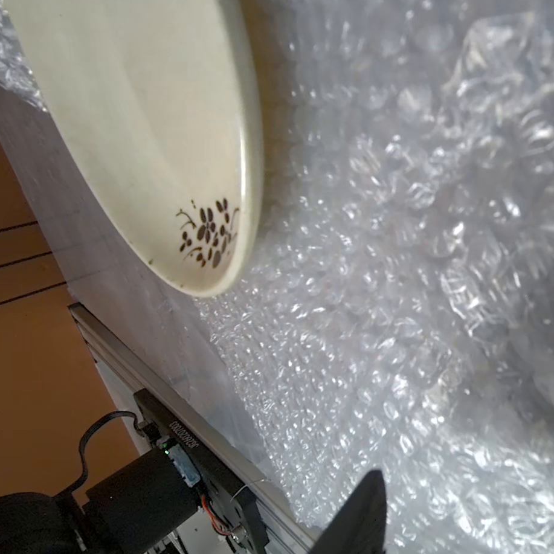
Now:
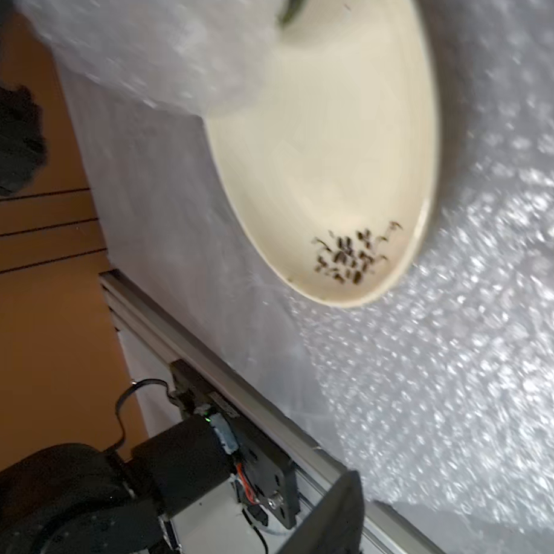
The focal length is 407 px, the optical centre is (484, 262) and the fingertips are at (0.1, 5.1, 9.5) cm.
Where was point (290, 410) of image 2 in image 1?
[234, 440]
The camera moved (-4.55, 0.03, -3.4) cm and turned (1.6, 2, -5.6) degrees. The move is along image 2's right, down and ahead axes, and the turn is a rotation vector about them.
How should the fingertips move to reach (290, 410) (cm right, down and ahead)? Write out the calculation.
In image 1: (234, 440)
Lens distortion: small
Corrected for the turn = (234, 440) rotated by (-1.6, -2, 5.6) degrees = (193, 431)
Parallax in x = 193 - 290 = -97 px
Pixels from centre = 193 - 484 = -291 px
Depth = (focal length * move right - pixels from centre * move ahead) / parallax = (407 * (-4.55) - (-291) * (-3.4)) / (-97) = (-1851.85 - 989.4) / (-97) = -2841.25 / (-97) = 29.3 cm
Right of the camera ~ -14.0 cm
Down from the camera ~ 10.0 cm
From the fingertips = (right, down, depth) - fingertips = (-14.0, 10.0, 29.3) - (0.1, 5.1, 9.5) = (-14.1, 4.9, 19.8) cm
Between the fingers? no
